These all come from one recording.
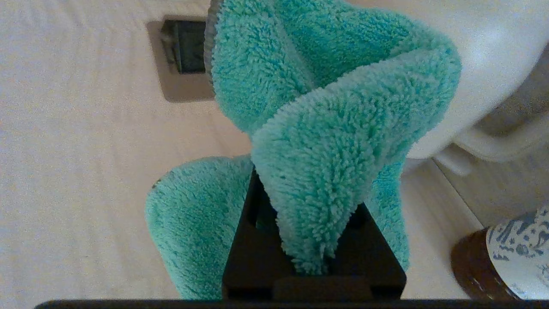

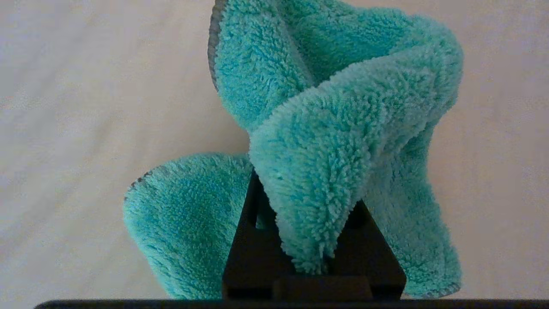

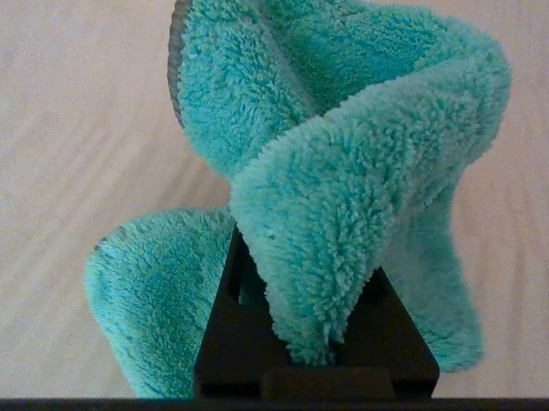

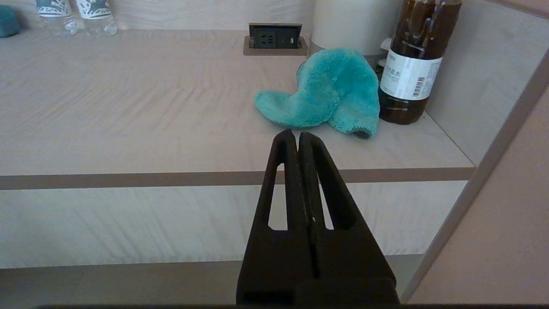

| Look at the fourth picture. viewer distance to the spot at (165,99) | 0.439 m |
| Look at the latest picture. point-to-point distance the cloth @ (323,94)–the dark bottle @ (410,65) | 0.106 m |
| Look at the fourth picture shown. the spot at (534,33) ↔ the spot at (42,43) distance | 0.812 m |
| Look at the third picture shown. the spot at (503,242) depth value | 0.188 m |
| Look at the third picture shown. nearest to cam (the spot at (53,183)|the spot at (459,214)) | the spot at (53,183) |
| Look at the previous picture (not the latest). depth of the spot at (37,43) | 0.187 m |
